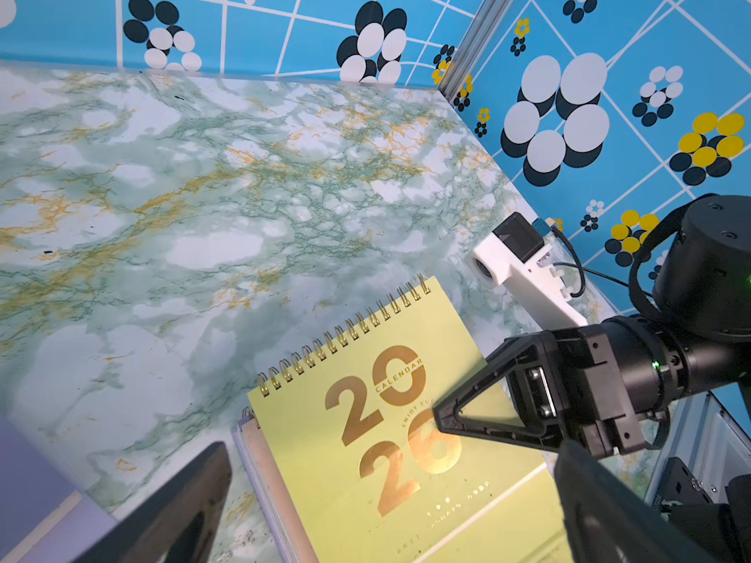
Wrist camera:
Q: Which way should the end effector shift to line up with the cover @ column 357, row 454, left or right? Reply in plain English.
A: left
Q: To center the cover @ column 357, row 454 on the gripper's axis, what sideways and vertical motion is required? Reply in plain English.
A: It's 1.8 cm left and 10.6 cm down.
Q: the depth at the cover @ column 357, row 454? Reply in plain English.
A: It's about 21.2 cm away.
